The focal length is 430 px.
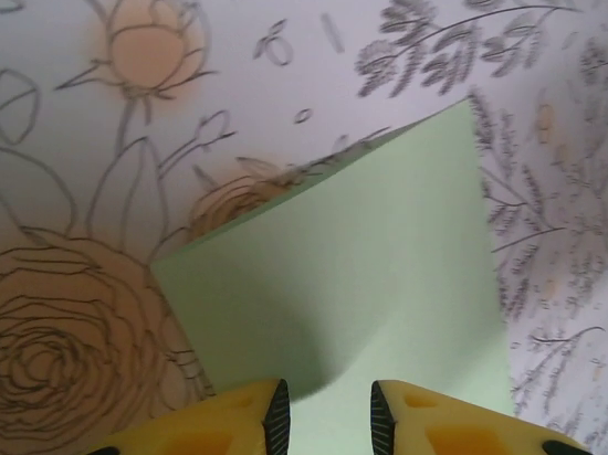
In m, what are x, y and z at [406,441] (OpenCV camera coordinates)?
(0.016, 0.033, 0.064)

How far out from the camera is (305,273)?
0.318ft

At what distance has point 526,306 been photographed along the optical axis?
162 mm

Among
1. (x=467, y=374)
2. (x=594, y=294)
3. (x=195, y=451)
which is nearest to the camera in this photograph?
(x=195, y=451)

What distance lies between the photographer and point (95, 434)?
7.7 cm

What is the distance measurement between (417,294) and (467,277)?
0.025 metres

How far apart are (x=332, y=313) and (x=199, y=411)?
40 mm

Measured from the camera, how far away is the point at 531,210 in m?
0.153

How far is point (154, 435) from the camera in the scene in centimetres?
6.8

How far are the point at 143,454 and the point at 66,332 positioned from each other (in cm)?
2.4

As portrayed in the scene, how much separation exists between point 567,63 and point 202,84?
0.140m

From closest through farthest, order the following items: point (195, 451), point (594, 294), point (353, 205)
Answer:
point (195, 451) < point (353, 205) < point (594, 294)

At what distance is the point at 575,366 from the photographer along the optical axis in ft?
0.658

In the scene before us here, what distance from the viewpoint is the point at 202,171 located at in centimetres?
8.2

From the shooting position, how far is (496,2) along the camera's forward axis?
12.4 cm

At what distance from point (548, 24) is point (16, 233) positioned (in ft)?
0.533

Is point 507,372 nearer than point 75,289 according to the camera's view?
No

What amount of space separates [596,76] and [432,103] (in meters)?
0.101

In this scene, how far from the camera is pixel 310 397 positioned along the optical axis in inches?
4.07

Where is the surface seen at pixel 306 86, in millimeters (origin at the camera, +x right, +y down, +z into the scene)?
(1, -30, 92)

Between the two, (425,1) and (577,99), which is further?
(577,99)

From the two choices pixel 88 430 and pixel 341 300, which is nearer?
pixel 88 430

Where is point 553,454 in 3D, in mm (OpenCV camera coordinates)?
(35, 32, 57)
